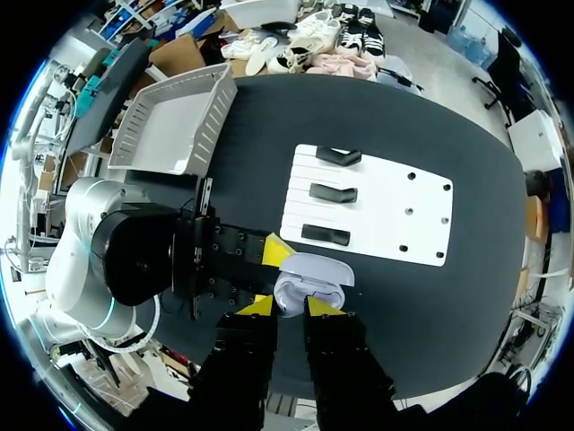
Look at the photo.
Estimate the distance from the camera to point x=139, y=214.
0.105 m
Tell me whether the open case near x=308, y=293 is closer to the camera than point x=438, y=209. True or false?
true
Which object, point x=402, y=105 or point x=165, y=153, has more distance to the camera?
point x=165, y=153
I want to know how far point x=175, y=160 is from the camera.
0.351 m
Given 0.2 m, is point x=384, y=213 nearer the camera than that? True or false?
false
Under 0.13 m from the camera, point x=319, y=244? True or false?
false
